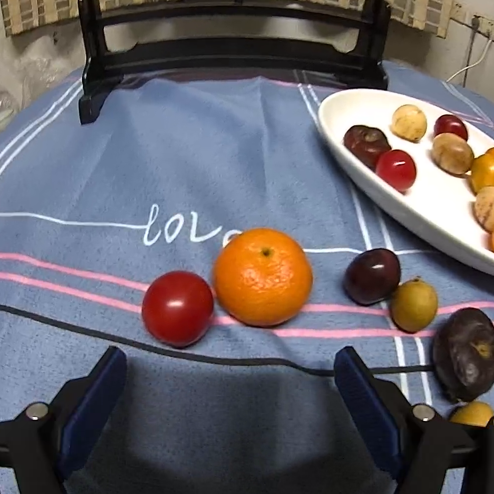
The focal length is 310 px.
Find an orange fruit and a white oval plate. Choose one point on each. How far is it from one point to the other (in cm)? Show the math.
Orange fruit: pixel (261, 272), depth ≈ 12.5 cm
White oval plate: pixel (436, 209), depth ≈ 19.0 cm
Difference in the image plane ≈ 14.9 cm
Depth difference = 19.0 − 12.5 = 6.5 cm
Straight-line distance = √(difference in the image plane² + depth difference²) = √(14.9² + 6.5²) = 16.3 cm
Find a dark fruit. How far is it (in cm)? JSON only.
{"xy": [372, 277], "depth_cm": 13.7}
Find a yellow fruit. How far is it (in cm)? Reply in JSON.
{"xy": [467, 417], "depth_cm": 9.2}
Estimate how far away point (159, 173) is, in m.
0.204
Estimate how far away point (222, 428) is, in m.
0.112
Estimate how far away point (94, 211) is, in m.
0.185
